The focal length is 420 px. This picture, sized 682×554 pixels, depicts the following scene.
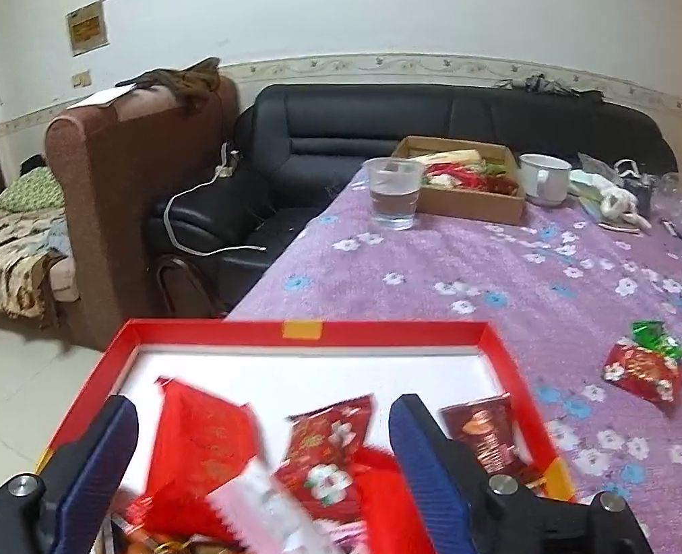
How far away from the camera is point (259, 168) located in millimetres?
1608

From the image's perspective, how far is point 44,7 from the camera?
5.587 ft

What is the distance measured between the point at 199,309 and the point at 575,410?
1.315m

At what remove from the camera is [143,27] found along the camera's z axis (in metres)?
1.733

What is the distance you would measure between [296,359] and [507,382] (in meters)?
0.143

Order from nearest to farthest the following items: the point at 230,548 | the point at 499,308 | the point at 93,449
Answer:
the point at 93,449, the point at 230,548, the point at 499,308

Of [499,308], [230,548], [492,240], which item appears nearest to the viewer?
[230,548]

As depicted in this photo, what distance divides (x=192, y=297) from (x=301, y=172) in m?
0.628

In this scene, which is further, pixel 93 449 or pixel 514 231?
pixel 514 231

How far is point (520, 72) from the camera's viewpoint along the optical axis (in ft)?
5.008

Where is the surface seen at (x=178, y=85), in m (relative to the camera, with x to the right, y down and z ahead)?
(-0.558, -0.706, 1.311)

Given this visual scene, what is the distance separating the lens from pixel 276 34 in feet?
5.475

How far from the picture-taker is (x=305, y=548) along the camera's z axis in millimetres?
110

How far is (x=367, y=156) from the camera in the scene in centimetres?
153.9

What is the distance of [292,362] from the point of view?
0.278 metres

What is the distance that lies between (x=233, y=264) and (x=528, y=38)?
154.5 cm

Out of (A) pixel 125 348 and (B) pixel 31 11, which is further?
(B) pixel 31 11

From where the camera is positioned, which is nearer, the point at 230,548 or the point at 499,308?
the point at 230,548

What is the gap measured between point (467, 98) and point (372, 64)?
18.13 inches

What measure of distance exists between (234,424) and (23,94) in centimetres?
312.3

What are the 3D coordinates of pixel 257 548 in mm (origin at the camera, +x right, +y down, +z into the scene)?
(-21, 79, 101)

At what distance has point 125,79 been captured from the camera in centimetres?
190.0

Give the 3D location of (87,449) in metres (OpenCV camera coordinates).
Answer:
(-0.053, 0.038, 0.072)
